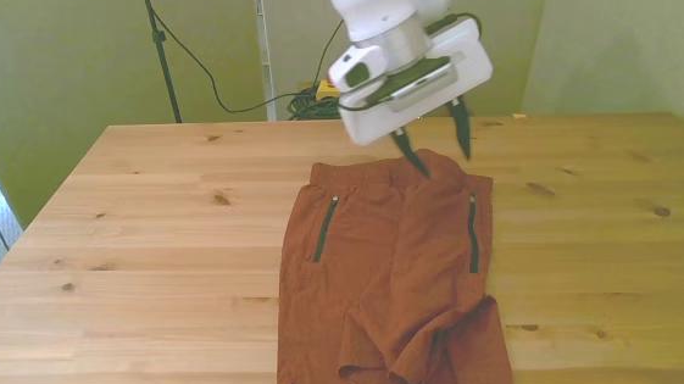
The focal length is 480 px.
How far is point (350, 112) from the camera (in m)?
0.603
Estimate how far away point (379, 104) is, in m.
0.613
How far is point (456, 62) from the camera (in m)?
0.605
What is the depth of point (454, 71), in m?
0.607
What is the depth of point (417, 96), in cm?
61.3
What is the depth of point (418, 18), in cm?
56.5
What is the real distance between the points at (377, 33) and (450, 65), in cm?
11.3
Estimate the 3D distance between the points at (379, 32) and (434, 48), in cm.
8.4
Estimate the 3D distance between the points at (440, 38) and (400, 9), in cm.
8.2
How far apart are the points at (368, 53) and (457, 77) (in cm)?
12.3
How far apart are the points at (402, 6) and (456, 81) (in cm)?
12.5
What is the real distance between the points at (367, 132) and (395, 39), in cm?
12.6
